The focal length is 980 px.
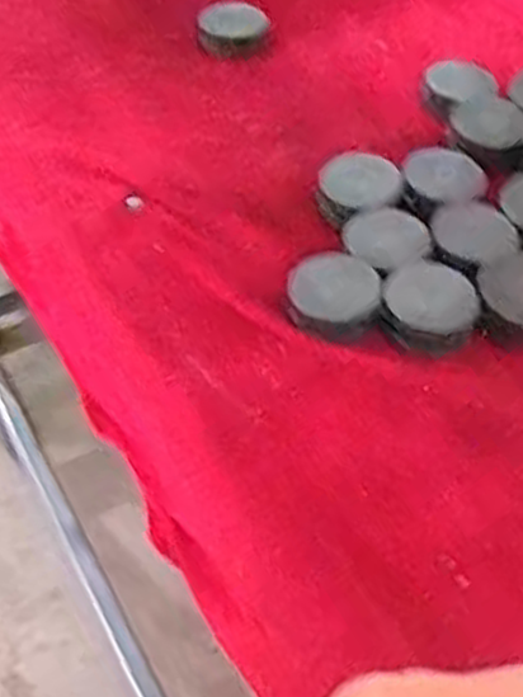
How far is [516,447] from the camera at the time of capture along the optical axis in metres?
0.34

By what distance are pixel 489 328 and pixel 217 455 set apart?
0.11 meters

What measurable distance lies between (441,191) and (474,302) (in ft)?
0.20

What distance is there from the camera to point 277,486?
0.35m

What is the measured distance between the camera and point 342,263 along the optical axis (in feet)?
1.19

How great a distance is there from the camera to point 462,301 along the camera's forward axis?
0.35m

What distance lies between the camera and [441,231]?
1.218 ft

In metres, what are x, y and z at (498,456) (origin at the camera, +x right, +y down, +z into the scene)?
(0.082, 0.037, 0.339)

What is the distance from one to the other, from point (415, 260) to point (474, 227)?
0.03 metres

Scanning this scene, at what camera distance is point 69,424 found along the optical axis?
1.28m

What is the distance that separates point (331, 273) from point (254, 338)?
0.04 meters

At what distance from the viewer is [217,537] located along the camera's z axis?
36.9 cm

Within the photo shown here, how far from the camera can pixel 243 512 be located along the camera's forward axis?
0.36 meters

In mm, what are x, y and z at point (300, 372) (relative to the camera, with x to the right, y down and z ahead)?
(14, 8, 342)

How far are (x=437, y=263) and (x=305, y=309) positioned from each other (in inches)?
2.18

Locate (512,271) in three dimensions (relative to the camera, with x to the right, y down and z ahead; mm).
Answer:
(93, -29, 360)

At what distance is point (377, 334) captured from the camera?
0.35 meters
